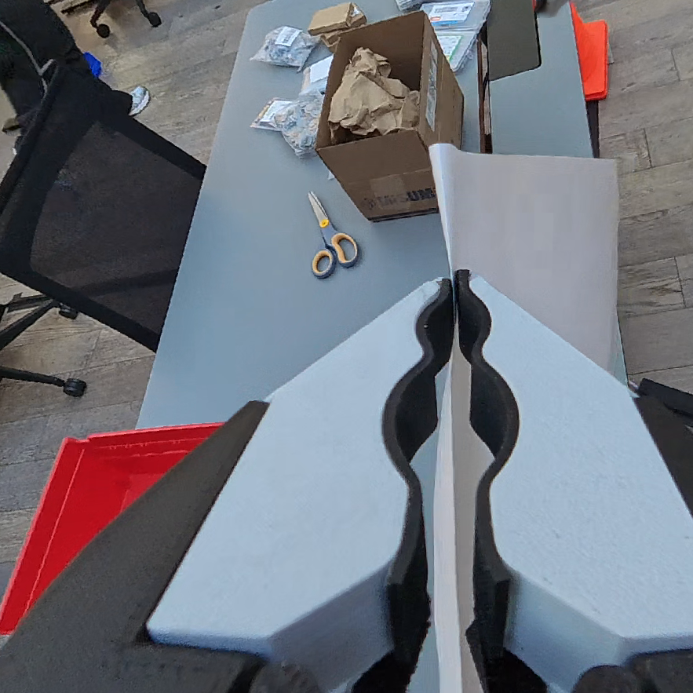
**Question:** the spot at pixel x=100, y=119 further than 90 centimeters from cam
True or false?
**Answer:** true

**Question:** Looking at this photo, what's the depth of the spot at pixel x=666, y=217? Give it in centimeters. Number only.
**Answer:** 163.6

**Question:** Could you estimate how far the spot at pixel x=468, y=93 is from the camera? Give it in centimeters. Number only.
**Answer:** 110.1

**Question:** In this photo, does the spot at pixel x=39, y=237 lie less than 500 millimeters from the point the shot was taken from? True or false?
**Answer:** false

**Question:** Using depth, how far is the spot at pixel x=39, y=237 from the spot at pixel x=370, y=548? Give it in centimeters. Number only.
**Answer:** 125.3

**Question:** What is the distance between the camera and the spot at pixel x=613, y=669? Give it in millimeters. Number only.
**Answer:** 57

